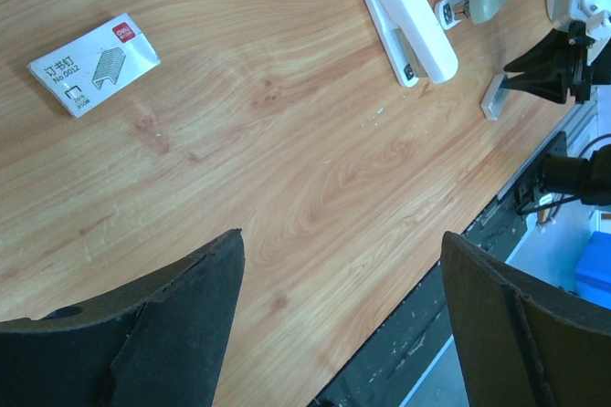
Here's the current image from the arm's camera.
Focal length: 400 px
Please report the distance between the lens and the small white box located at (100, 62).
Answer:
Close to 0.202 metres.
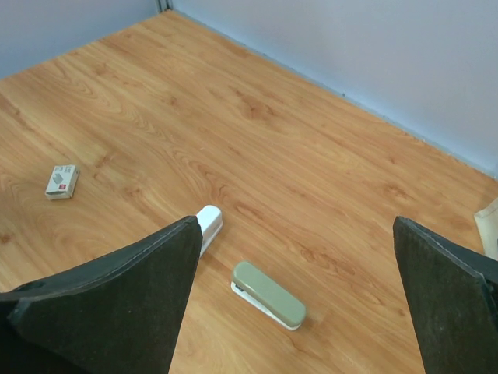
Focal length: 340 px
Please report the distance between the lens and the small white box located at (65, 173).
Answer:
Close to 0.513 metres.
